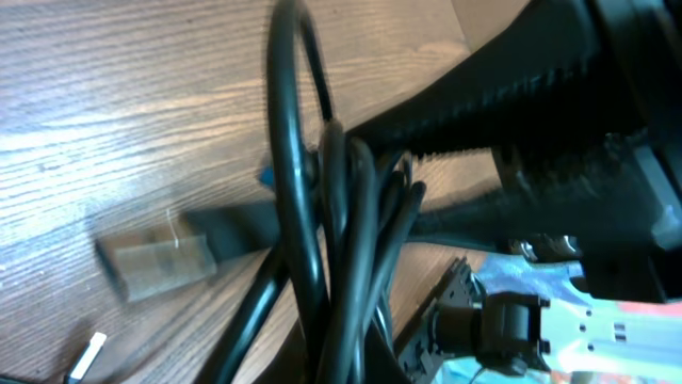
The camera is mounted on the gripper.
Checking the point at [63, 234] against the point at [391, 136], the one with less depth is the point at [391, 136].
From the viewpoint of this photo, the point at [613, 269] is 118 millimeters away.
Weighing the point at [137, 26] against the point at [120, 329] for camera distance, the nearer is the point at [120, 329].
The camera is separated from the point at [434, 284] by 547 millimeters.
The point at [386, 223] lies at roughly 94 millimeters from the camera.
The distance separating the point at [386, 223] and the point at [63, 234] is roughly 261 millimeters.
The real-world distance between the point at [434, 284] and the point at [120, 329] is approximately 427 millimeters.
